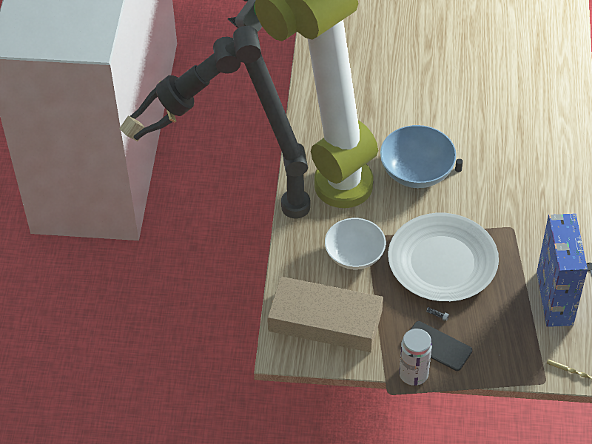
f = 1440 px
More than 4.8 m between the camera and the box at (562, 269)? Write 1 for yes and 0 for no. 0
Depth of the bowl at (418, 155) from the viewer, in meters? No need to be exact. The distance between the lens and the bowl at (418, 155) is 3.5 m.
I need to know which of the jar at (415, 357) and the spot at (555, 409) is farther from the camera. In this photo, of the jar at (415, 357) and the spot at (555, 409), the more distant one is the spot at (555, 409).
